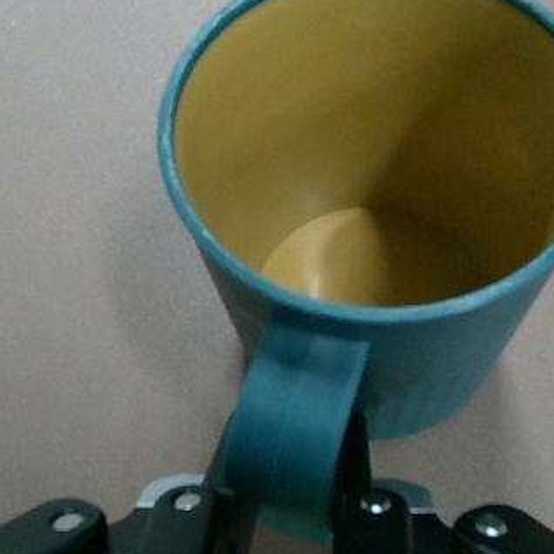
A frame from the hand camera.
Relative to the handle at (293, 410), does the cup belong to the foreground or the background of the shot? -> the background
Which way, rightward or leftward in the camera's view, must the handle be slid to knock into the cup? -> rightward
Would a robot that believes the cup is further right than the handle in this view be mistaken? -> no
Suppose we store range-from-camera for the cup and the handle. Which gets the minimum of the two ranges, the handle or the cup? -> the handle
